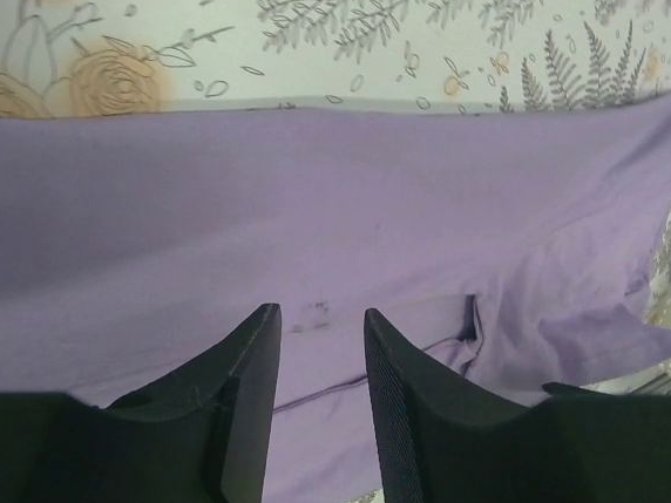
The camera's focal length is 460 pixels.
dist the surface at (300, 251) to the surface at (238, 497)?
Roughly 14 cm

Can you tell me whether the surface at (238, 497) or the surface at (368, 20) is closer to the camera?
The surface at (238, 497)

depth check: the surface at (203, 88) beyond the surface at (300, 251)?
No

Tell me by how much the surface at (367, 246) is farther from the camera than the surface at (74, 286).
Roughly 7 cm

